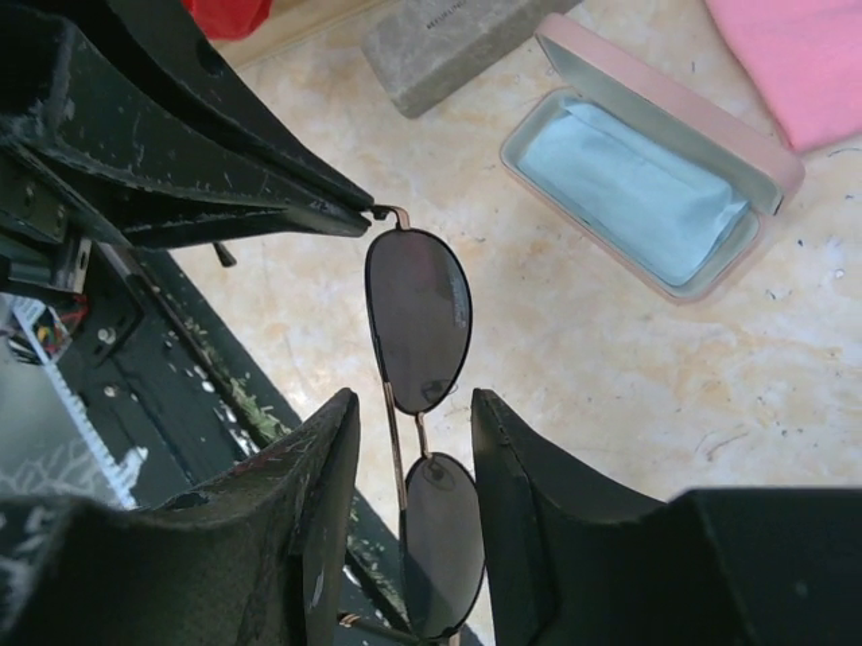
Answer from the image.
the pink case length estimate (m): 0.164
the pink case_width (m): 0.102
the pink case z-depth (m): 0.275
true distance the pink garment at pixel x=798, y=47 to the light-blue cloth at pixel x=663, y=209 (m): 0.114
